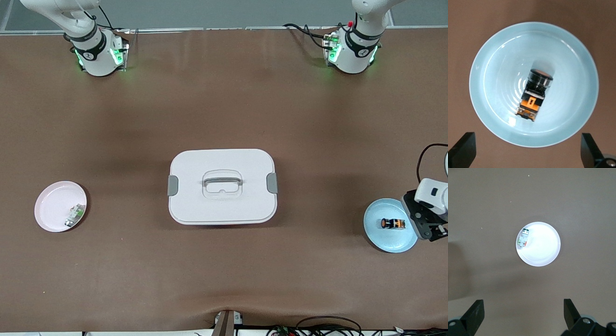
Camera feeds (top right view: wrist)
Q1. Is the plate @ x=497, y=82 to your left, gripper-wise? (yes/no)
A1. Yes

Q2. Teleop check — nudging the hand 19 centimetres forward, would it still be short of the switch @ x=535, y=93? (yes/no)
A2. No

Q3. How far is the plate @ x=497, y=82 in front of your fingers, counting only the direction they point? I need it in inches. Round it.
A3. About 4 inches

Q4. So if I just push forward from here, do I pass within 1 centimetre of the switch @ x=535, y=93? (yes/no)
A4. No

